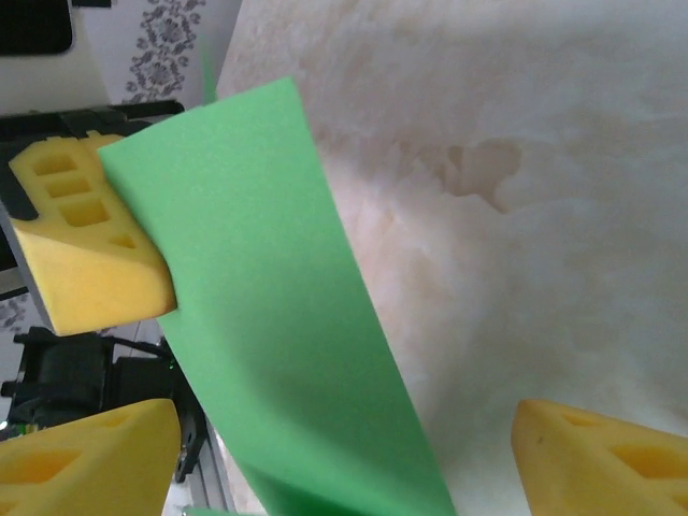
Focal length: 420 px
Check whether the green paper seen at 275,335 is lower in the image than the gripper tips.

no

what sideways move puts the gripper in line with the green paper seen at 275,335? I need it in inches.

0.6 to the left

